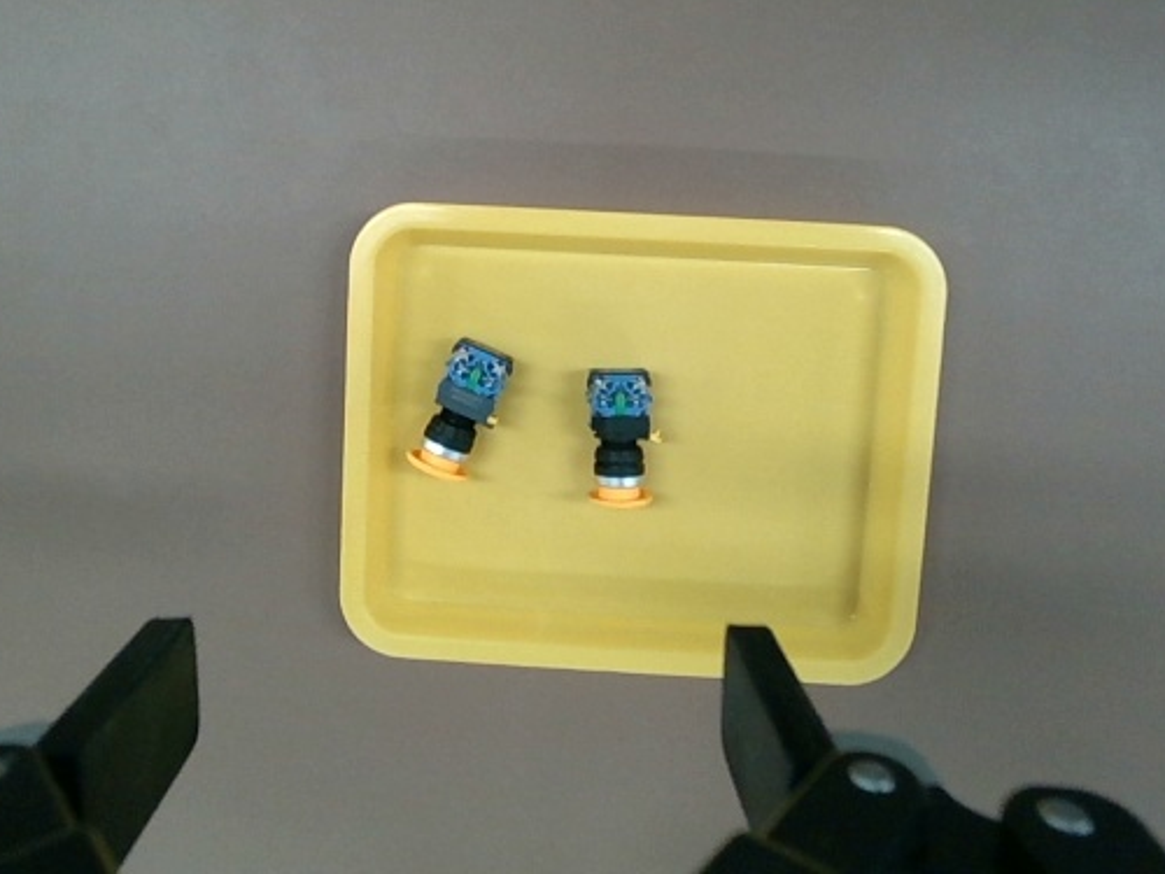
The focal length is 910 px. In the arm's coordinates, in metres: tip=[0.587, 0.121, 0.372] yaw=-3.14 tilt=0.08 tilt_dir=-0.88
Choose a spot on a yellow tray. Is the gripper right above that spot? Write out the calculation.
Yellow tray: pixel (641, 229)
Going straight down, the gripper lands at: (538, 384)
Gap right in the picture ≈ 0.059 m
Gap up in the picture ≈ 0.090 m
Picture right, in the arm's axes = (cos(yaw), sin(yaw)) = (cos(-3.14), sin(-3.14)) = (-1.000, -0.002)
Picture up, in the arm's axes = (-sin(yaw), cos(yaw)) = (0.002, -1.000)
Move = gap right · picture right + gap up · picture up = 0.059 · (-1.000, -0.002) + 0.090 · (0.002, -1.000) = (-0.059, -0.090) m
Goal = tip + move = (0.587, 0.121) + (-0.059, -0.090) = (0.528, 0.031) m
Length of the move = √((-0.059)² + (-0.090)²) = 0.108 m
Lined up (within 0.02 m)? 0.108 ≥ 0.02, so no
